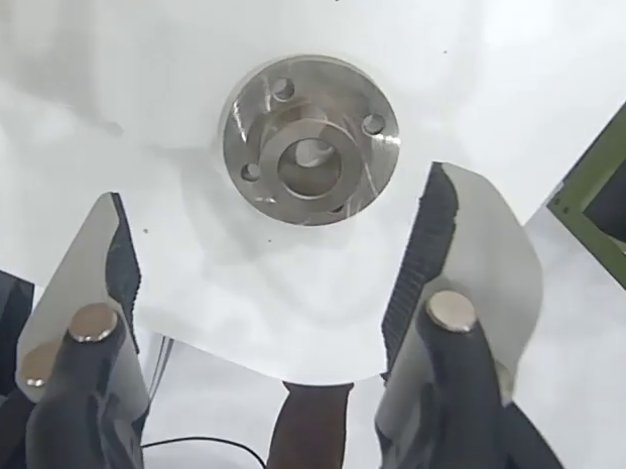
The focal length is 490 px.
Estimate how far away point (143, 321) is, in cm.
20.5
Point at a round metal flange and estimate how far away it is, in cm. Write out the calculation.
Location: (309, 132)
Edge pixels: (249, 201), (370, 80)
Span in pixels = √((370 − 249)² + (201 − 80)²) = 171 px
Actual span ≈ 5.3 cm
Distance = focal length × actual span ÷ span in pixels = 490 × 5.3 ÷ 171 = 15.2 cm
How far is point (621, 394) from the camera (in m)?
1.02
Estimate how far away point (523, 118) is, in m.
0.15
